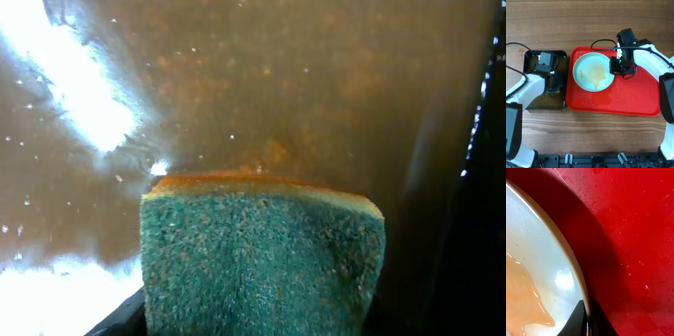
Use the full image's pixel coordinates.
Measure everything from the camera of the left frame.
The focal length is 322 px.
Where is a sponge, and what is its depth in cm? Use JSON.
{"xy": [260, 266], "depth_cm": 6.7}
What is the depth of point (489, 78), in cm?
8.9
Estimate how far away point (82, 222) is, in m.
0.10
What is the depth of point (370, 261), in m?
0.07
